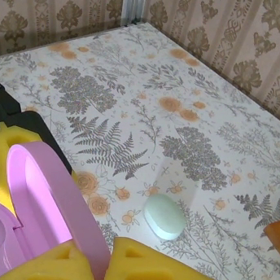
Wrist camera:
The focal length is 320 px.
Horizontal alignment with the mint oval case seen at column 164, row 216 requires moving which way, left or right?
Right, I think.
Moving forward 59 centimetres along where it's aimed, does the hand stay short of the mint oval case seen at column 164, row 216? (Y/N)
N
